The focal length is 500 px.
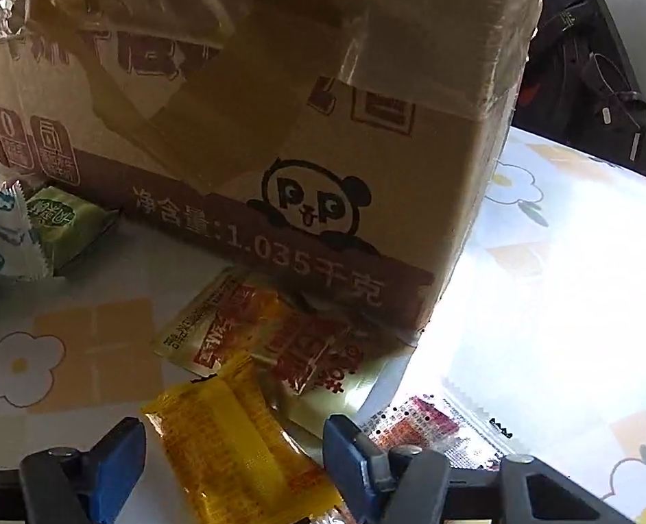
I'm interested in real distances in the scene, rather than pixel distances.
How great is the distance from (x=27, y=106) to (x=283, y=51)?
169 millimetres

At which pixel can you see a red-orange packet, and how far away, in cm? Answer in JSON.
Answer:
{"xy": [263, 338], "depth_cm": 19.0}

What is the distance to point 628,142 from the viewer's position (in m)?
0.724

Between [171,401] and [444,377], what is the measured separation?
10.3cm

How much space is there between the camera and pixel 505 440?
0.554 feet

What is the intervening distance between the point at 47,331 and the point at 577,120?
821mm

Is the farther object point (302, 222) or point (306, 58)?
point (302, 222)

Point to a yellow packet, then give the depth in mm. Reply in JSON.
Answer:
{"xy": [243, 468], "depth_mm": 144}

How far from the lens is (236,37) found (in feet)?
0.506

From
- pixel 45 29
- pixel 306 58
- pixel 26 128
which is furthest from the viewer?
pixel 26 128

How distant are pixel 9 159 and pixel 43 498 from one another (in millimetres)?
282

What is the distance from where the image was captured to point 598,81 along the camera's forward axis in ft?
2.178

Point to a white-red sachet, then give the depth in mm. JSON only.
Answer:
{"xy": [428, 427], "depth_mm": 167}

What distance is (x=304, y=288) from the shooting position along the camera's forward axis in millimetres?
218

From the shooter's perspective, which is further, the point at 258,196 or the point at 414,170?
the point at 258,196

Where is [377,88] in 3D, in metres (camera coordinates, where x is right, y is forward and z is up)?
(0.018, 0.148, 0.052)

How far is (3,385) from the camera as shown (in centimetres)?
17.1

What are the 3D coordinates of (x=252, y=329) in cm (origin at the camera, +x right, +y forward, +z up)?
(-2.7, 19.6, -2.6)

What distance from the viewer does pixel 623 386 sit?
7.59 inches

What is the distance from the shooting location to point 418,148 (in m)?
0.155
